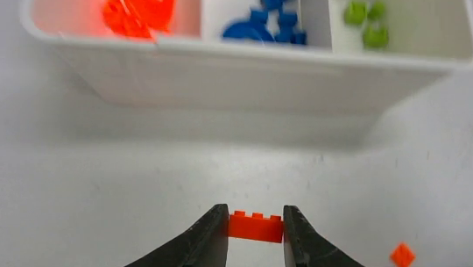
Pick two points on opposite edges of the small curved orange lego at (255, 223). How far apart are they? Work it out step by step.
Actual size ≈ 1.1 cm
Endpoints: (254, 239), (257, 214)
Size in pixels = √((257 - 254)² + (239 - 214)²) = 25 px
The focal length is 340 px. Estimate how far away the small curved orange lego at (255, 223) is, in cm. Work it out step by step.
Distance from the camera = focal length × actual size / size in pixels = 340 × 1.1 / 25 = 15.0 cm
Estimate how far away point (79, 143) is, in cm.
24.9
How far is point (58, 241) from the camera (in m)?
0.232
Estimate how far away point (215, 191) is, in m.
0.260
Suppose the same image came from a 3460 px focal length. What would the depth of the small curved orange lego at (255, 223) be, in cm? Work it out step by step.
Distance from the camera = focal length × actual size / size in pixels = 3460 × 1.1 / 25 = 152.2 cm
